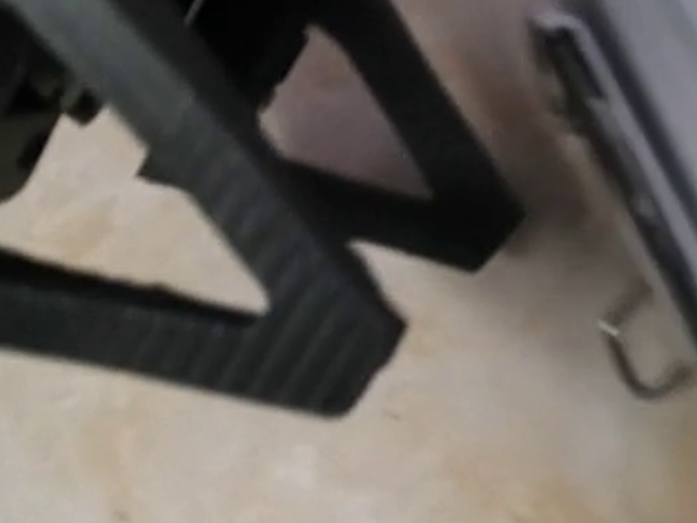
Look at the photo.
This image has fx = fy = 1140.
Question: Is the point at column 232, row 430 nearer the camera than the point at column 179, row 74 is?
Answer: No.

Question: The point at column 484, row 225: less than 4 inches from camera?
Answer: No.

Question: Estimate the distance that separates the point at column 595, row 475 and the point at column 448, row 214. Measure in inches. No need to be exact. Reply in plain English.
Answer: The distance from the point at column 595, row 475 to the point at column 448, row 214 is 2 inches.

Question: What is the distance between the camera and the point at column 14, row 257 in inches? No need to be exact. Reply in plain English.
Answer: The camera sees the point at column 14, row 257 at a depth of 6 inches.

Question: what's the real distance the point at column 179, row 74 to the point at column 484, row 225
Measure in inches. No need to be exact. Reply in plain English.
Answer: distance from the point at column 179, row 74 to the point at column 484, row 225 is roughly 4 inches

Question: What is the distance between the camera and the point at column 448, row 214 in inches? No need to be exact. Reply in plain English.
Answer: Judging by eye, the point at column 448, row 214 is 9 inches from the camera.

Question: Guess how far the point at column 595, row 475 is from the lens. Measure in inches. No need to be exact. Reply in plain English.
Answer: Looking through the camera, the point at column 595, row 475 is about 8 inches away.

